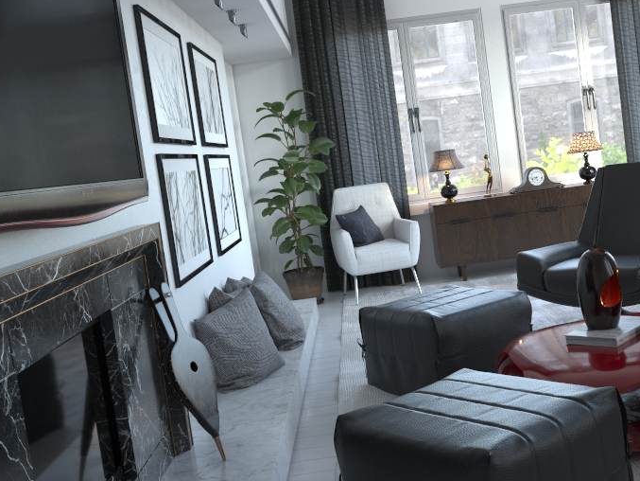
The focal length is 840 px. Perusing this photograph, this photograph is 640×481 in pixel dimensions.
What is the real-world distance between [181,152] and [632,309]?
262cm

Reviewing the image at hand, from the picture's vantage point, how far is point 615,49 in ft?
21.1

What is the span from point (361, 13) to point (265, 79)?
0.92 m

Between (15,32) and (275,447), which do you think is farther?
(275,447)

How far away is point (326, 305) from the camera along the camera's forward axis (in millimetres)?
6173

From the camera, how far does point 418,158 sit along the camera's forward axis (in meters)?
6.69

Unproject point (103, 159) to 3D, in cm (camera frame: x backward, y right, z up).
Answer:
(-216, -54, 20)

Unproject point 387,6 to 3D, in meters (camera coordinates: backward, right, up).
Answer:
(-6.59, 0.53, 1.86)

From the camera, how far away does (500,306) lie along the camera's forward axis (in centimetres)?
354

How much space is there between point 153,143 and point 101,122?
1072 mm

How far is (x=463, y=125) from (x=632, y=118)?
1344 millimetres

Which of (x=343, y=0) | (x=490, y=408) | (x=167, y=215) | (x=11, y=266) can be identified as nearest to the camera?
(x=11, y=266)

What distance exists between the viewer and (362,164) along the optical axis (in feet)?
21.6

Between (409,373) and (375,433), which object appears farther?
(409,373)

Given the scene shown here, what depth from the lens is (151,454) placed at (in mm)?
2559

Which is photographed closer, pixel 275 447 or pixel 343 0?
pixel 275 447

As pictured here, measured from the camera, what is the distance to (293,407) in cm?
333

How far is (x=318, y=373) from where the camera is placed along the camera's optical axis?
423cm

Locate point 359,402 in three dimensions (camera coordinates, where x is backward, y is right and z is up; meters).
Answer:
(-3.61, 0.17, -0.70)

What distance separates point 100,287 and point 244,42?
3.56 metres

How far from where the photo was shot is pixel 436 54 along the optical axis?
21.8 ft

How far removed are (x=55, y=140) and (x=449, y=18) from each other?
17.2 feet

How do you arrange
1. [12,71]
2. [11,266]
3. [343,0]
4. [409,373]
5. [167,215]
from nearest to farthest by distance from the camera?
1. [12,71]
2. [11,266]
3. [167,215]
4. [409,373]
5. [343,0]
